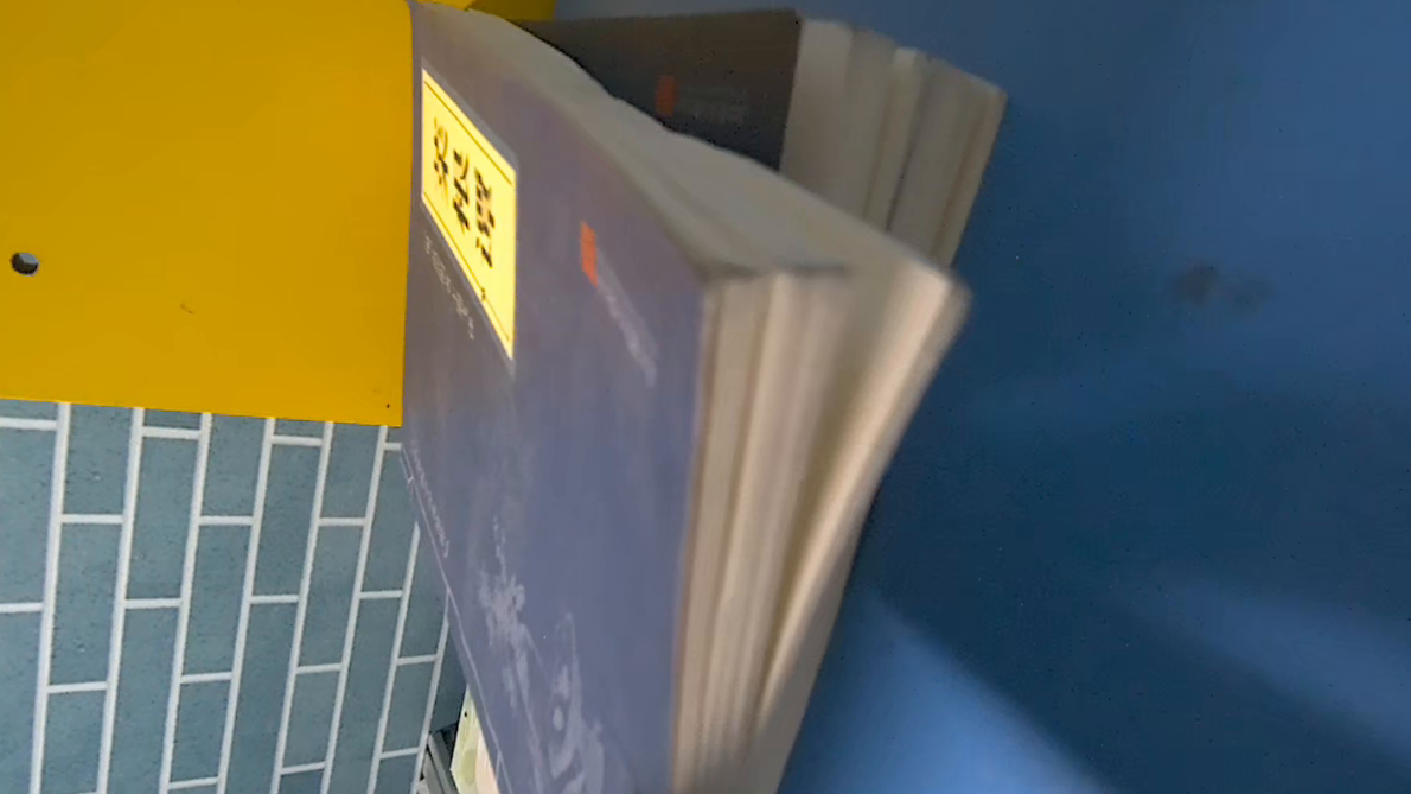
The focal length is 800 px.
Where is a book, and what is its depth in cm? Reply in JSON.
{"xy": [792, 89], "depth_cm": 9.4}
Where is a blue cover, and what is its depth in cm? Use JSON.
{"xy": [563, 668], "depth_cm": 11.7}
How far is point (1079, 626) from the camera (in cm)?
9.8
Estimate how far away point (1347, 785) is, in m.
0.075
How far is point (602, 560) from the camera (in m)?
0.102
